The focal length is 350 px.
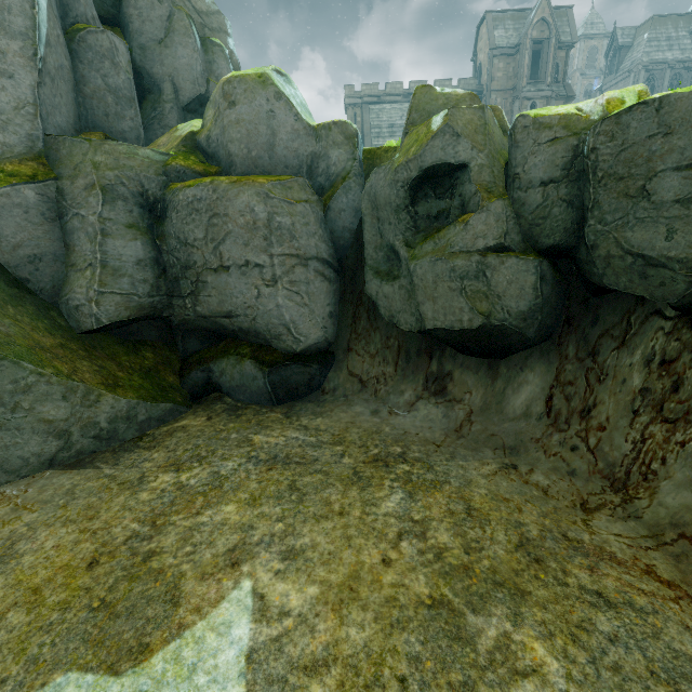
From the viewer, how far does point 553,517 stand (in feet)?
17.9

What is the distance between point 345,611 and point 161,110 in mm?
16739

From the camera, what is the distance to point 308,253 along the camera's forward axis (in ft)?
30.2

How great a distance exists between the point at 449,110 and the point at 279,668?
8.93m

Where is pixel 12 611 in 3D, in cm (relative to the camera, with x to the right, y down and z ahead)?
(-421, 335, 436)

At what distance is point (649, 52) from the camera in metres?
44.3

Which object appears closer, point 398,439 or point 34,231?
point 398,439

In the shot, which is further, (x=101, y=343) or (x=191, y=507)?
(x=101, y=343)

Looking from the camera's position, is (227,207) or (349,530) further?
(227,207)

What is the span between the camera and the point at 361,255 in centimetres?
1026

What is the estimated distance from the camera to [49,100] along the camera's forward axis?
912 cm

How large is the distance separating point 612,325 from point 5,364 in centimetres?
1163

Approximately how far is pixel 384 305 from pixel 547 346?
3821 mm

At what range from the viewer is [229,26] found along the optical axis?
604 inches

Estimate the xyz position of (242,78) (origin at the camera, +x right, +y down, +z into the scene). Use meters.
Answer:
(-2.70, -7.00, 9.05)

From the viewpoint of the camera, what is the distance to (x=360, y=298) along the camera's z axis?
10.3 metres

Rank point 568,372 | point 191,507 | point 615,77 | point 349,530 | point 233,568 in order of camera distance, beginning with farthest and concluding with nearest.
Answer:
point 615,77, point 568,372, point 191,507, point 349,530, point 233,568

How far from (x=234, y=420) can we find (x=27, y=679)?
547cm

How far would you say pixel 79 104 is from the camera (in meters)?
10.7

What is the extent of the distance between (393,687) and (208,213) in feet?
31.2

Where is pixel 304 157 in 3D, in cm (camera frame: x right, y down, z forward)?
(-119, -538, 986)

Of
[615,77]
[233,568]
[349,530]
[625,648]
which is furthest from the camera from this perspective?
[615,77]

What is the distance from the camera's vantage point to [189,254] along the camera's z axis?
9.38m
